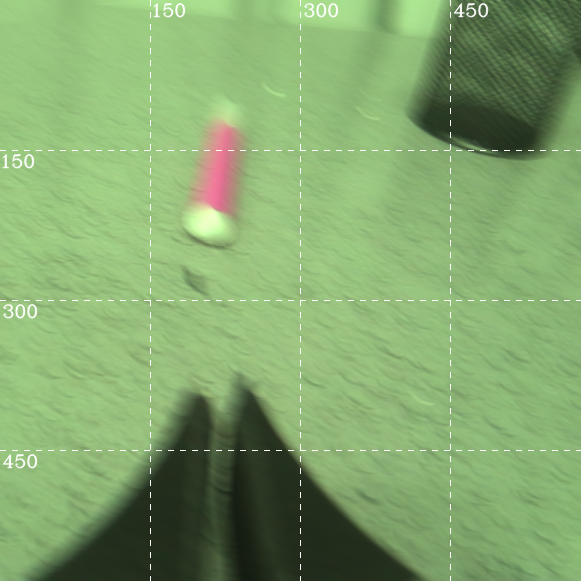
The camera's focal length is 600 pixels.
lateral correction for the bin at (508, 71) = 16.2 cm right.
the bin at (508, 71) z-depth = 33.4 cm.
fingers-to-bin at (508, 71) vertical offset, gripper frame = 5.6 cm up.
